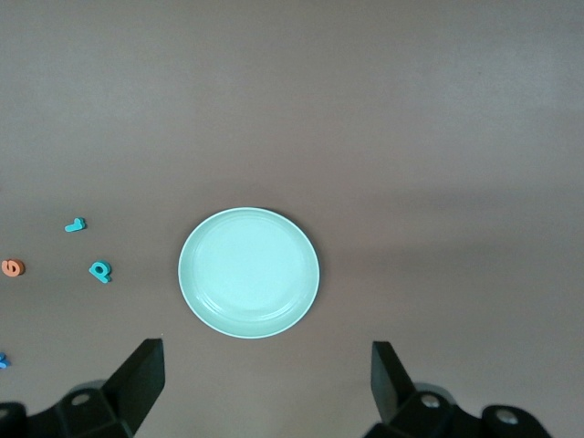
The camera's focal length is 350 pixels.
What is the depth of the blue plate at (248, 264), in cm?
49.7
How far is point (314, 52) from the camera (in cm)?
45.0
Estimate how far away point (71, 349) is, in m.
0.555
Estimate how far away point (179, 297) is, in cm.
53.3
